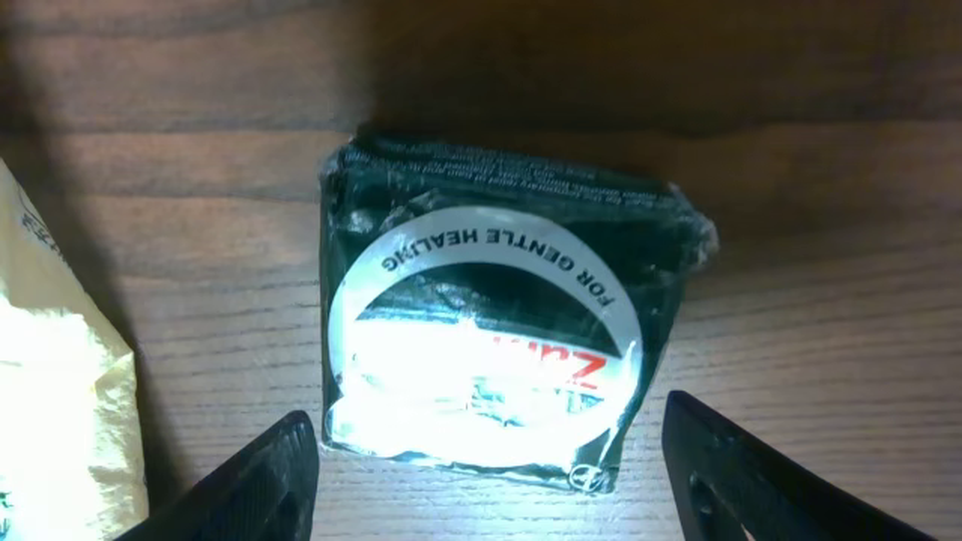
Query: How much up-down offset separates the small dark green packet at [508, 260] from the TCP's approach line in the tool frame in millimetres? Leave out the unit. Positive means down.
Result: -39
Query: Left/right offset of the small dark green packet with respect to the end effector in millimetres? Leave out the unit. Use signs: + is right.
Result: +5
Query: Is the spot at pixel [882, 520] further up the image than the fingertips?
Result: no
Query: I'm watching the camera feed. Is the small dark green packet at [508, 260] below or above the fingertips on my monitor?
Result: above
